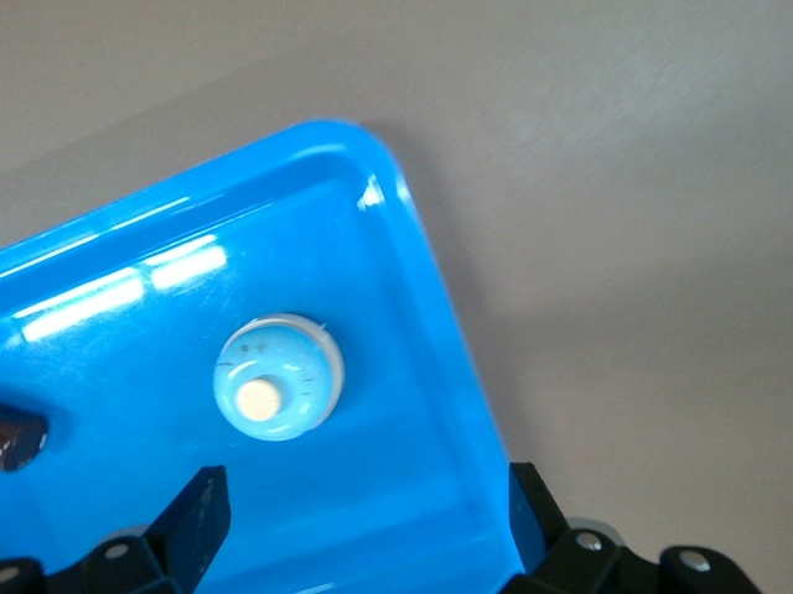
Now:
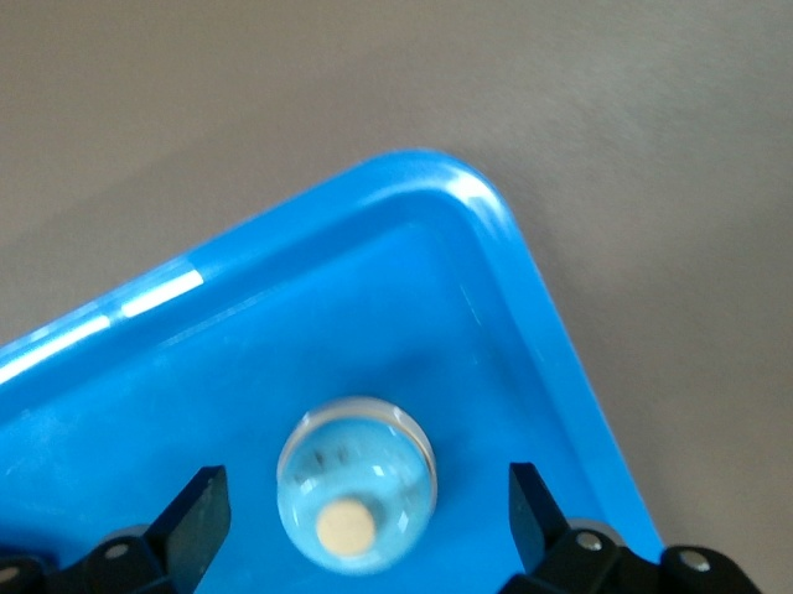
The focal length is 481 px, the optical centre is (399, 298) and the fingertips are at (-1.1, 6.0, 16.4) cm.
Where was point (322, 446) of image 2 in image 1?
[248, 341]
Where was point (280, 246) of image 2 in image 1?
[229, 186]
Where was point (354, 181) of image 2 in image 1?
[288, 140]
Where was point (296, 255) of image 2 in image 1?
[243, 195]
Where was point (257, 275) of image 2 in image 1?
[213, 207]
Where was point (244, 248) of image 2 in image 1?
[202, 185]
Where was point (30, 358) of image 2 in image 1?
[31, 258]
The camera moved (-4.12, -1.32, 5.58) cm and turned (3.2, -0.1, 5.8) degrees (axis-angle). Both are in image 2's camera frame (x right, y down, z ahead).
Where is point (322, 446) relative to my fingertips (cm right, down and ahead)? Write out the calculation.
Match in image 1: (248, 341)
Lens distortion: small
Corrected for the turn = (248, 341) rotated by (-3.2, 0.1, -5.8) degrees = (254, 383)
Disparity in x = 254 - 322 = -68 px
Pixels from centre = 254 - 399 = -145 px
Depth = (focal length × move right - pixels from centre × move ahead) / disparity = (481 × (-4.12) - (-145) × 5.58) / (-68) = (-1981.72 - (-809.1)) / (-68) = -1172.62 / (-68) = 17.2 cm
Right of the camera = (x - centre x) × depth / focal length = (322 - 399) × 17.2 / 481 = -2.8 cm
Down from the camera = (y - centre y) × depth / focal length = (446 - 298) × 17.2 / 481 = 5.3 cm
From the fingertips = (right, down, depth) - fingertips = (-2.8, 5.3, 17.2) - (-1.1, 6.0, 16.4) = (-1.7, -0.7, 0.8) cm
Would the fingertips close on that exact spot? maybe
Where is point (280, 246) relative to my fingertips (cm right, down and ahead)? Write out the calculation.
Match in image 1: (229, 186)
Lens distortion: small
Corrected for the turn = (229, 186) rotated by (-3.2, 0.1, -5.8) degrees = (223, 231)
Disparity in x = 223 - 280 = -57 px
Pixels from centre = 223 - 399 = -176 px
Depth = (focal length × move right - pixels from centre × move ahead) / disparity = (481 × (-4.12) - (-176) × 5.58) / (-57) = (-1981.72 - (-982.08)) / (-57) = -999.64 / (-57) = 17.5 cm
Right of the camera = (x - centre x) × depth / focal length = (280 - 399) × 17.5 / 481 = -4.3 cm
Down from the camera = (y - centre y) × depth / focal length = (246 - 298) × 17.5 / 481 = -1.9 cm
From the fingertips = (right, down, depth) - fingertips = (-4.3, -1.9, 17.5) - (-1.1, 6.0, 16.4) = (-3.2, -7.9, 1.1) cm
Would the fingertips close on that exact spot? no
